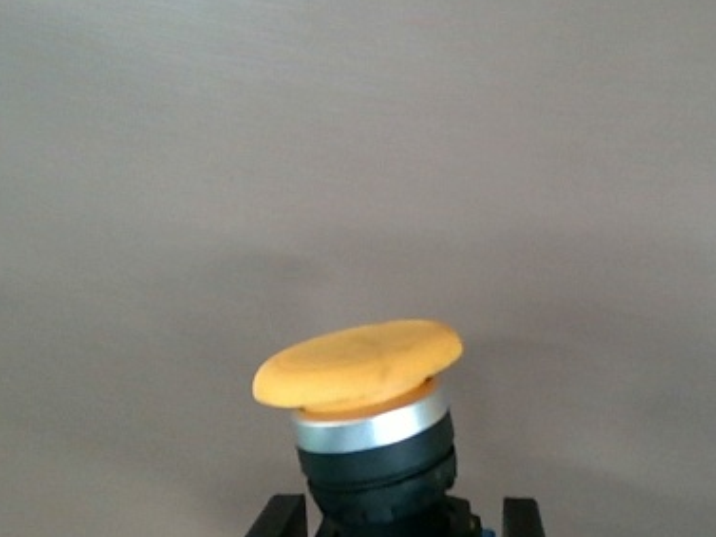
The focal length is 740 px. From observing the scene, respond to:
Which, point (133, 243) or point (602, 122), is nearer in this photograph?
point (602, 122)

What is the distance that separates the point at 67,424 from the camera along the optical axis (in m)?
0.221

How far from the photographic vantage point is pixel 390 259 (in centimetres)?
20.2

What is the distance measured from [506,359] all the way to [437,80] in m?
0.078

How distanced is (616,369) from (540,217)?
0.048 m

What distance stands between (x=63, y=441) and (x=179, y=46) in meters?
0.116

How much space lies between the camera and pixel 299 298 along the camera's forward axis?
0.207 meters

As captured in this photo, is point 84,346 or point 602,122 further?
point 84,346

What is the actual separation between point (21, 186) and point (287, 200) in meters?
0.072

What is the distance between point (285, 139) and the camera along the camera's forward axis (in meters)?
0.201

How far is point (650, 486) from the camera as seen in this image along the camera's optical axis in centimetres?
20.2

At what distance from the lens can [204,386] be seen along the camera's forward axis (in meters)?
0.214

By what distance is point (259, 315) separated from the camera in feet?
0.687

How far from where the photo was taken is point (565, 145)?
0.191 m

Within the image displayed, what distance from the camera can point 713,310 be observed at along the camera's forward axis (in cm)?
19.2

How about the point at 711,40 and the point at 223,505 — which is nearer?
the point at 711,40

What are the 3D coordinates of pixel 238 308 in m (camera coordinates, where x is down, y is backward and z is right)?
(0.011, -0.210, -0.032)

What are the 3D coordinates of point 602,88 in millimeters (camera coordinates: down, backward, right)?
(-48, -188, 65)

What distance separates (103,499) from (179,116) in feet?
0.370

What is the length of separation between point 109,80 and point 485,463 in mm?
147

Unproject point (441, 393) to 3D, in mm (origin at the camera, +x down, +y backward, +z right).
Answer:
(23, -136, 16)
